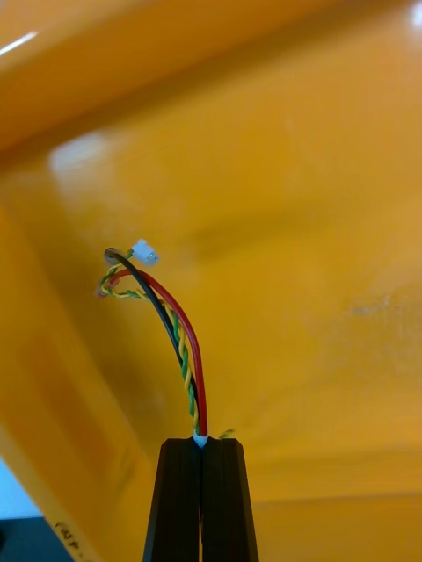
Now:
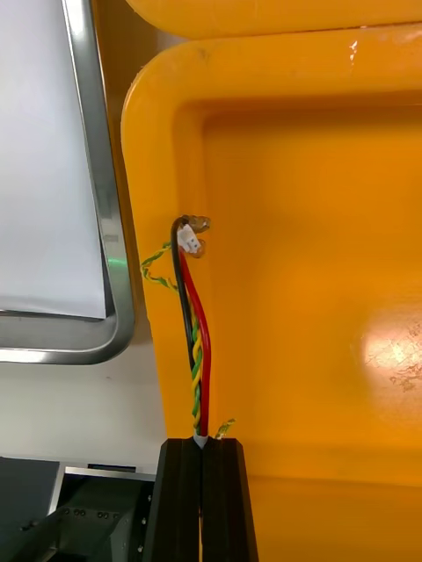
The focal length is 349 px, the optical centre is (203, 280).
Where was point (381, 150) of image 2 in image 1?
[149, 138]
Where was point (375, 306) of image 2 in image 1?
[231, 297]
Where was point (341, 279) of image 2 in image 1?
[181, 279]
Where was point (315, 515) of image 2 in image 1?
[272, 546]
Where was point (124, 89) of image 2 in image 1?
out of view
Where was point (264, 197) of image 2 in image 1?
[69, 218]
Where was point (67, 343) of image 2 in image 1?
out of view
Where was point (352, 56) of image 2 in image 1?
out of view
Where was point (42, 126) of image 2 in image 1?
out of view
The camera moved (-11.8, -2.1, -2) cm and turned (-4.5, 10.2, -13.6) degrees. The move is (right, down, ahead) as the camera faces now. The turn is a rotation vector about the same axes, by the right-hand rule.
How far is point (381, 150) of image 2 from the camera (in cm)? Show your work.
In image 1: (149, 138)
Lens distortion: small
With the camera's turn undone = (149, 138) rotated by (4.5, -10.2, 13.6) degrees = (122, 82)
Disparity in x = 122 − 381 = -259 px
Pixels from centre = 122 − 203 = -81 px
Depth = (focal length × move right − pixels from centre × move ahead) ÷ disparity = (349 × (-11.8) − (-81) × (-2)) ÷ (-259) = (-4118.2 − 162) ÷ (-259) = -4280.2 ÷ (-259) = 16.5 cm
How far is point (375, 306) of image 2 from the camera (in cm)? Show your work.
In image 1: (231, 297)
Lens distortion: small
With the camera's turn undone = (231, 297) rotated by (4.5, -10.2, 13.6) degrees = (168, 269)
Disparity in x = 168 − 375 = -207 px
Pixels from centre = 168 − 203 = -35 px
Depth = (focal length × move right − pixels from centre × move ahead) ÷ disparity = (349 × (-11.8) − (-35) × (-2)) ÷ (-207) = (-4118.2 − 70) ÷ (-207) = -4188.2 ÷ (-207) = 20.2 cm
